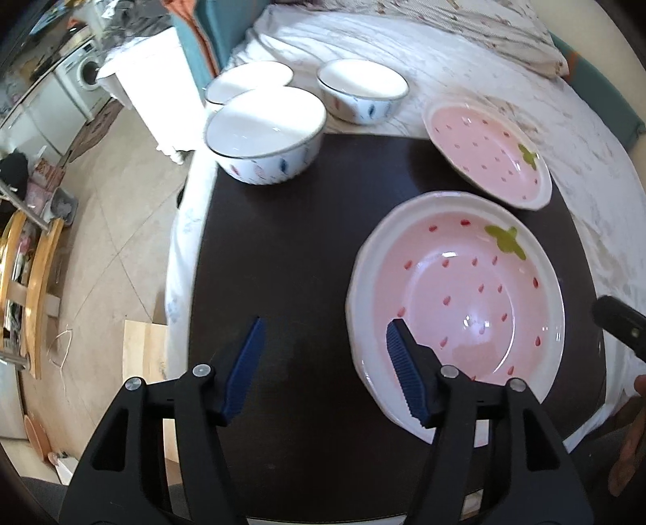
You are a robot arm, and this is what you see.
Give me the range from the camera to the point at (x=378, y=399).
around 11.9 cm
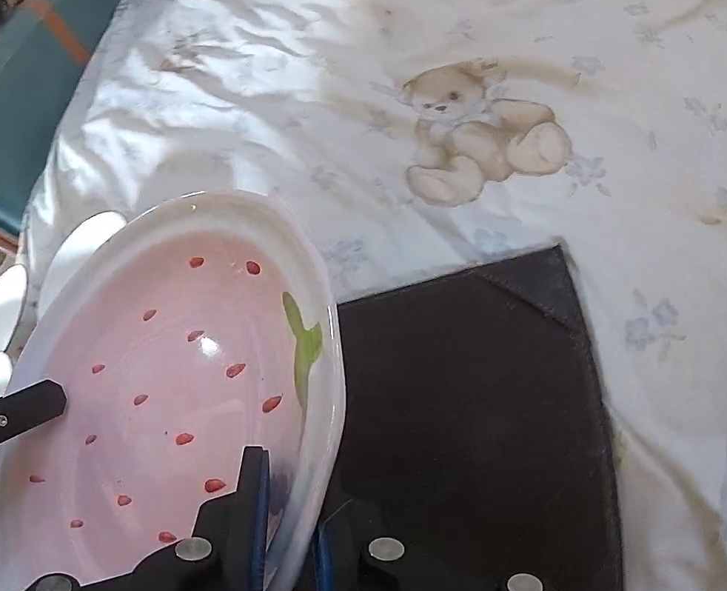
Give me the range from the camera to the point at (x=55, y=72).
around 57.7 cm
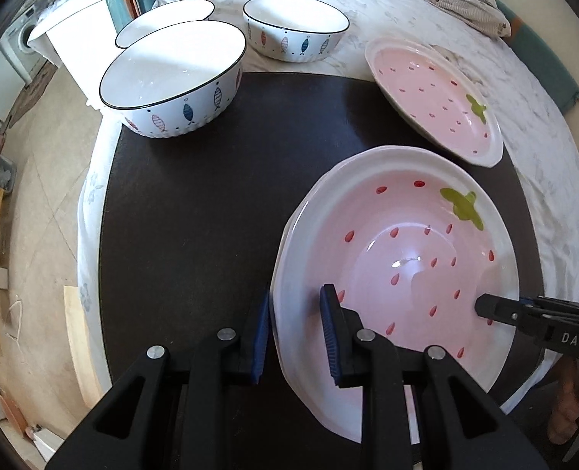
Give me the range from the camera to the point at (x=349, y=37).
around 22.6 cm
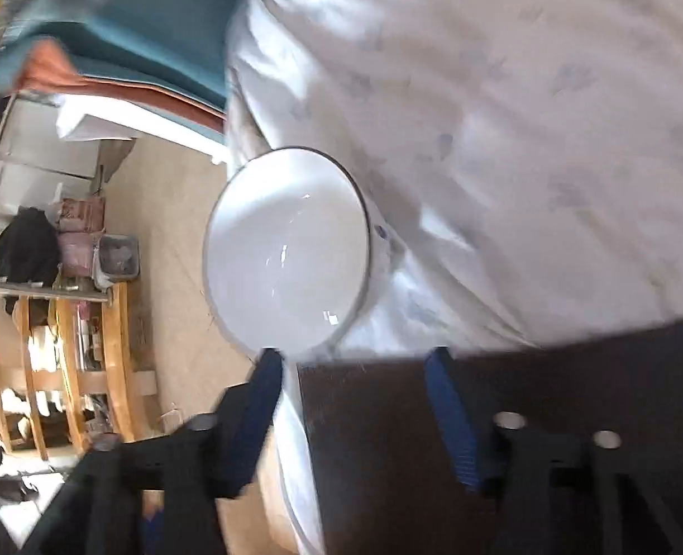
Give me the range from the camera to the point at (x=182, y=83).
around 23.3 cm
